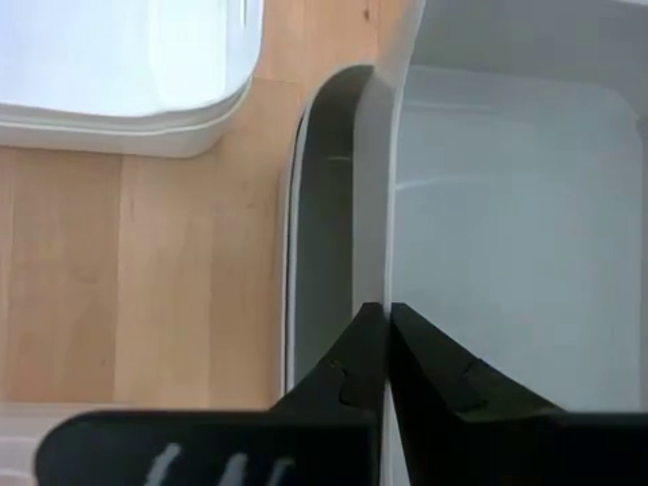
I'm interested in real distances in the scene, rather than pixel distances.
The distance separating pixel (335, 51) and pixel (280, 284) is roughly 13.8 centimetres.
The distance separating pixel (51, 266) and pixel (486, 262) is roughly 20.0 centimetres.
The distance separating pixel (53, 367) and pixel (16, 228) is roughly 6.8 centimetres.
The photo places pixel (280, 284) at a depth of 24.0 centimetres.
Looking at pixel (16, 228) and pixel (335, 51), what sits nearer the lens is pixel (16, 228).
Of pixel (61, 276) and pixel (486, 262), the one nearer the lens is pixel (486, 262).
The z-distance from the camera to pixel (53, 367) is 21.2 centimetres.
